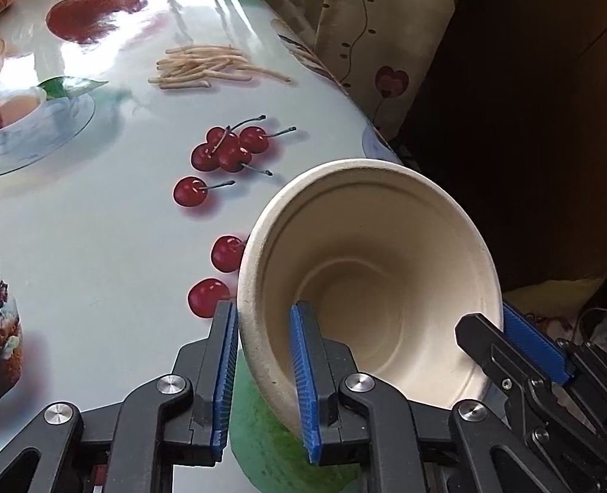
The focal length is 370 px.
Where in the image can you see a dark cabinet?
[594,25]

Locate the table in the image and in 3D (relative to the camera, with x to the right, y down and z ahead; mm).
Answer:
[118, 188], at (-95, -29, 172)

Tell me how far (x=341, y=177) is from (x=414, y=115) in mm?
708

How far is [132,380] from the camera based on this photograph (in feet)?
0.469

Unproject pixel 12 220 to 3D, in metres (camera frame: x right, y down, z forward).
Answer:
(-0.143, -0.011, 0.142)

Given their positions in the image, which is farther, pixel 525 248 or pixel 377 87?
pixel 525 248

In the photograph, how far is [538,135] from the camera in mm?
654

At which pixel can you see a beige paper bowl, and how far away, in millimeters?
(377, 272), 188 millimeters

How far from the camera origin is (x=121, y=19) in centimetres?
21.2

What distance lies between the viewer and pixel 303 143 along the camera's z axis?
22.3 centimetres

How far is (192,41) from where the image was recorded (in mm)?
225

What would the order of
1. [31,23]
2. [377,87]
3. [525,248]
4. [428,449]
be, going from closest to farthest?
[428,449], [31,23], [377,87], [525,248]

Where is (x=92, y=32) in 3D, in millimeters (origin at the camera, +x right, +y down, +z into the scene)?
(-148, -153, 200)

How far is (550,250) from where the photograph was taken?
738 mm

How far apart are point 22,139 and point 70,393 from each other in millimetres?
139

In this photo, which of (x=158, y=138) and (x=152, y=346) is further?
(x=158, y=138)

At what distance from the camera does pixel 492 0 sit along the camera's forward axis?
1.923 feet

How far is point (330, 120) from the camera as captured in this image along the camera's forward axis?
23.8cm

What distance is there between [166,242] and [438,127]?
2.523 ft

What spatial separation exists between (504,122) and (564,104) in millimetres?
151
